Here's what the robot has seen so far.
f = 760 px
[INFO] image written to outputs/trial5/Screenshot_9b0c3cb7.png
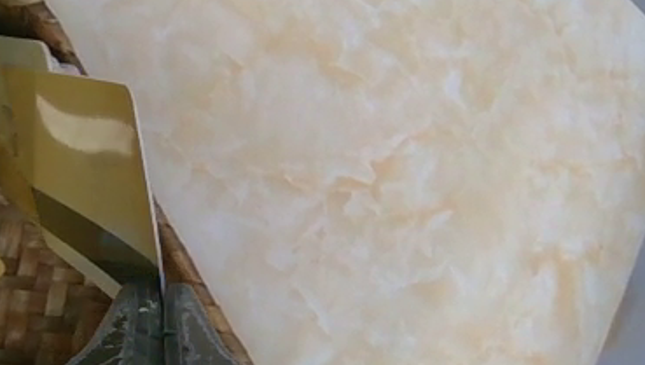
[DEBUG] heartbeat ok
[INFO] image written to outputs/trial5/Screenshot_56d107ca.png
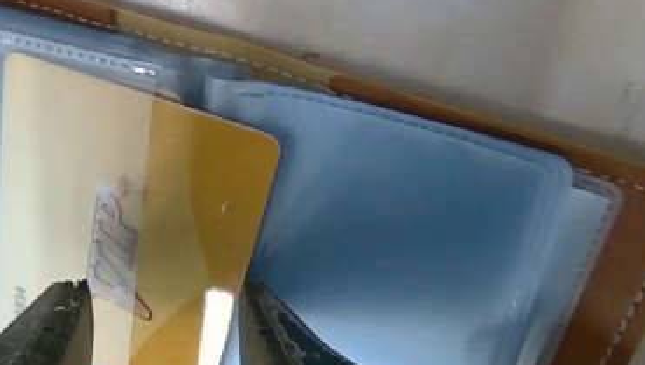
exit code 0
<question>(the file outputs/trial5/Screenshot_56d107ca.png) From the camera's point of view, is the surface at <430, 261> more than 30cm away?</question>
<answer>no</answer>
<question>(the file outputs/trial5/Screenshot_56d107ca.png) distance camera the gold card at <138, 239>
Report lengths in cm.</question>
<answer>Somewhere near 14.6cm.</answer>
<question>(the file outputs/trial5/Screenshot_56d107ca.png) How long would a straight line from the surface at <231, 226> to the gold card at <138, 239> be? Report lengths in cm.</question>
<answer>Looks like 2.1cm.</answer>
